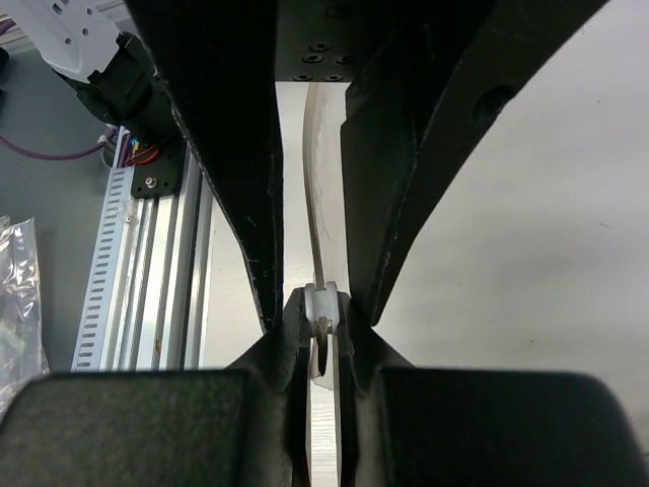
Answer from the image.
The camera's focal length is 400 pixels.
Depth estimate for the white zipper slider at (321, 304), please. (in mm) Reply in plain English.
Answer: The white zipper slider at (321, 304) sits about 119mm away.
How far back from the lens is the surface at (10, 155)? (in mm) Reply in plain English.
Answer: I'd estimate 626mm.
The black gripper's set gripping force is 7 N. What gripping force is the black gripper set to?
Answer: 7 N
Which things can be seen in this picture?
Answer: There is a black gripper, a small white piece, a thin pale strip, a metal rail, a purple cable, clear plastic and a pale surface.
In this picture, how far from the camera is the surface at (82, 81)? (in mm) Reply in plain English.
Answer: Its depth is about 402mm.
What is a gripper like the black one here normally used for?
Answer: It is used to grasp and hold objects so they can be moved or handled.
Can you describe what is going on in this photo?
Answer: A black two-fingered gripper is holding a small white piece, with a thin, pale strip running up from it. Beneath it is a pale, flat surface. On the left are a metal rail, part of some robot equipment and some clear plastic.
